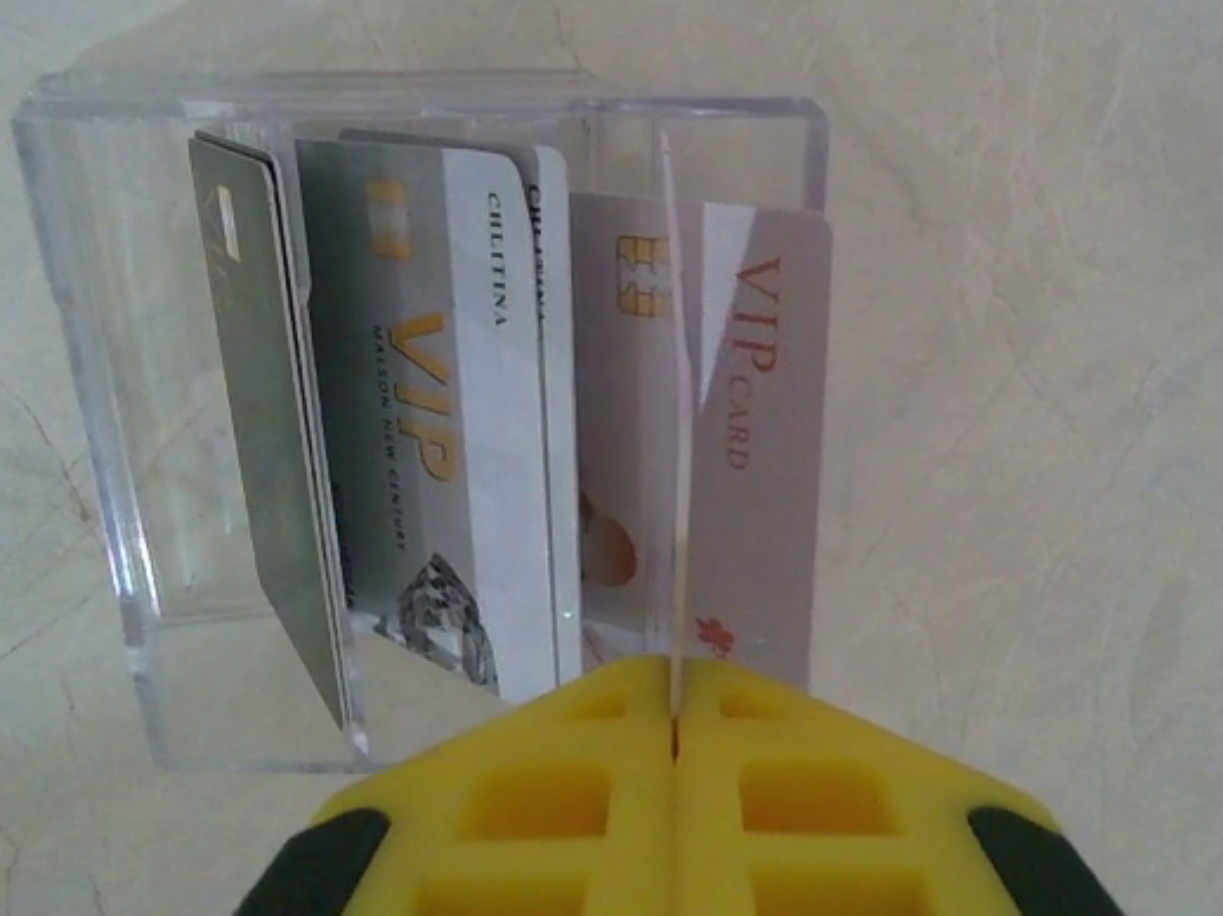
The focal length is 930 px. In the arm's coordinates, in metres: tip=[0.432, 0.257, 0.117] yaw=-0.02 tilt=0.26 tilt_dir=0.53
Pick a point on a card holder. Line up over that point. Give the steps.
Card holder: pixel (263, 671)
Spot straight below the gripper: (601, 504)
Error right in the image ≈ -0.065 m
Error up in the image ≈ -0.059 m
Image right, in the arm's axes = (cos(yaw), sin(yaw)) = (cos(-0.02), sin(-0.02)) = (1.000, -0.020)
Image up, in the arm's axes = (-sin(yaw), cos(yaw)) = (0.020, 1.000)
Move = error right × image right + error up × image up = -0.065 × (1.000, -0.020) + (-0.059) × (0.020, 1.000) = (-0.066, -0.058) m
New position = tip + move = (0.432, 0.257) + (-0.066, -0.058) = (0.366, 0.199) m
Length of the move = √((-0.066)² + (-0.058)²) = 0.088 m
Lined up before the move (within 0.02 m)? 0.088 ≥ 0.02, so no
